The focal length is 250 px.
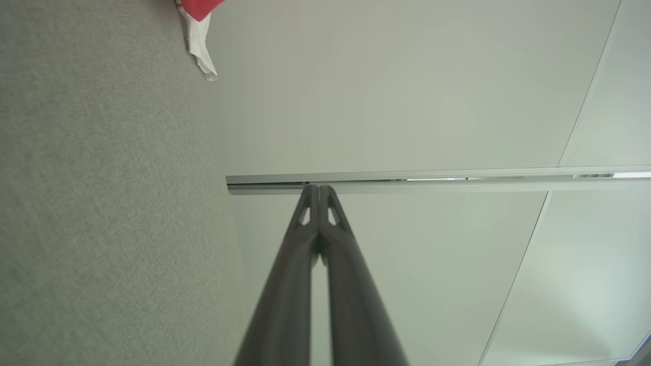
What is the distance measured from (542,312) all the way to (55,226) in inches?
55.09

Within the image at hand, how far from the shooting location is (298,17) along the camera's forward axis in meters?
0.57

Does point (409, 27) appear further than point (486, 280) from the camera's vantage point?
No

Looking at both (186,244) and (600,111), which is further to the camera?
(600,111)

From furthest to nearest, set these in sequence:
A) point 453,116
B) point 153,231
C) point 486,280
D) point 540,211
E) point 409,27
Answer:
point 486,280
point 540,211
point 453,116
point 409,27
point 153,231

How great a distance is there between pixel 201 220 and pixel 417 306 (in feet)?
3.09

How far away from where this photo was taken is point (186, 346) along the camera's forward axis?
0.26 m

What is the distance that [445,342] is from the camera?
104.1 cm

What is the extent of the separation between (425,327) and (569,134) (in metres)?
0.86

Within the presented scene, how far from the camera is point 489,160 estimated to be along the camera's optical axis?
72.7cm

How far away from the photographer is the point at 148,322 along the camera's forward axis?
0.21 m

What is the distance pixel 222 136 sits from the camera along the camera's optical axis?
2.261ft

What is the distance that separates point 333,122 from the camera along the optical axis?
0.68 metres

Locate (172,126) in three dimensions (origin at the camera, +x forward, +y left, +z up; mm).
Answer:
(264, 163, 51)

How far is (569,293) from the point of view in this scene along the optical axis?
2.946 feet

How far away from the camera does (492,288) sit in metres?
0.92

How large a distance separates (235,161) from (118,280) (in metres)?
0.56

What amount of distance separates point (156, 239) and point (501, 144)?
0.83 metres

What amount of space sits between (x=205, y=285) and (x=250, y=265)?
0.61m

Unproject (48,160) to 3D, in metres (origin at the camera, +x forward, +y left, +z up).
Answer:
(0.136, 0.161, 0.008)

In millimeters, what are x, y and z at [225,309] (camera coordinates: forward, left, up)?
(374, 152, -207)

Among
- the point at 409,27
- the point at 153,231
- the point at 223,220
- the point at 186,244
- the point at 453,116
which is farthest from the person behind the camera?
the point at 453,116

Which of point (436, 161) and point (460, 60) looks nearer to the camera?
point (460, 60)
